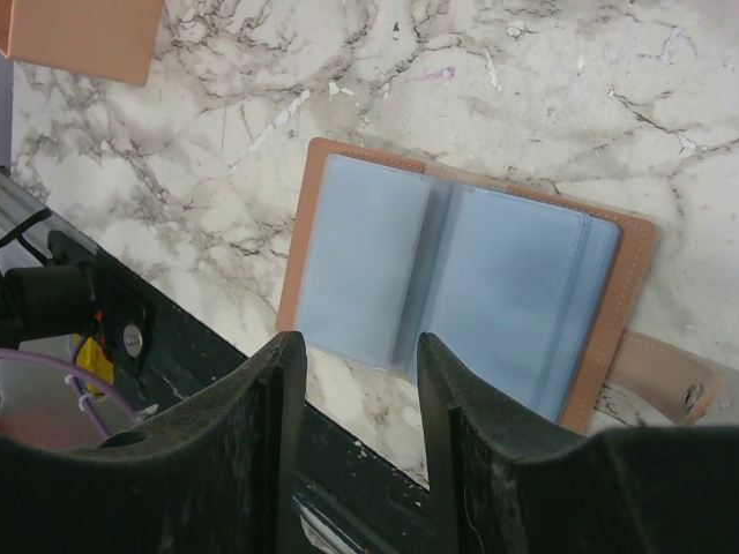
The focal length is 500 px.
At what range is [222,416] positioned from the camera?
3.34 inches

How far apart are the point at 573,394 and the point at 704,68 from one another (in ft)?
0.405

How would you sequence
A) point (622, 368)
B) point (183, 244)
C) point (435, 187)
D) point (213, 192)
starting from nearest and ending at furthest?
point (622, 368)
point (435, 187)
point (213, 192)
point (183, 244)

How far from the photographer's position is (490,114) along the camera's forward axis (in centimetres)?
21.3

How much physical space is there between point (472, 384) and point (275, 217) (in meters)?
0.226

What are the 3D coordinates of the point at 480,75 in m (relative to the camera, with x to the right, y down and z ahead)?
(0.048, -0.086, 0.214)

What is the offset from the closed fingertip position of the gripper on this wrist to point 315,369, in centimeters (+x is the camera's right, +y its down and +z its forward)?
(-2.8, 3.5, 14.4)

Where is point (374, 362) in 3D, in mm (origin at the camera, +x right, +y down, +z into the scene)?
(3, 41, 241)

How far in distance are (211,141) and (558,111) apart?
23.1cm

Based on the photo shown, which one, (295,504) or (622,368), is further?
(295,504)

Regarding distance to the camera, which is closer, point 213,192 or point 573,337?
point 573,337

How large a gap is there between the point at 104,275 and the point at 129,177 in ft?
0.304

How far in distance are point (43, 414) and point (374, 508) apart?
0.489m

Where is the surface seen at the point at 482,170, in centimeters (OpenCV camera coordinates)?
(4.9, -4.6, 21.7)

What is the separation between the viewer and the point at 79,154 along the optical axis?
0.465 metres

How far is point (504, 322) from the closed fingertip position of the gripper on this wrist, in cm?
8.0

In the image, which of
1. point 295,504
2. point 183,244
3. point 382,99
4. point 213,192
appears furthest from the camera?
point 183,244

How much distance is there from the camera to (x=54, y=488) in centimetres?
4.2

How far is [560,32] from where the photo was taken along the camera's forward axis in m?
0.192

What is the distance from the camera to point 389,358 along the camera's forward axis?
0.239 m

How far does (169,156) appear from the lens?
0.371 metres

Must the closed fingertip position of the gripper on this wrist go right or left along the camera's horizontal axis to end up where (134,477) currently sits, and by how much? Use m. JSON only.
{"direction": "left", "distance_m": 0.020}

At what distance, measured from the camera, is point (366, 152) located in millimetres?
244

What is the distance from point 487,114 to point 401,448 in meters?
0.168

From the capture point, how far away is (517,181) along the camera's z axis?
0.208 m

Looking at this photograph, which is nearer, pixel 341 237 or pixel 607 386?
pixel 607 386

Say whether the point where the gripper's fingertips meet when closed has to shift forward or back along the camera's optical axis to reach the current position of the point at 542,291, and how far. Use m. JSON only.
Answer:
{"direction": "forward", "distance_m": 0.045}
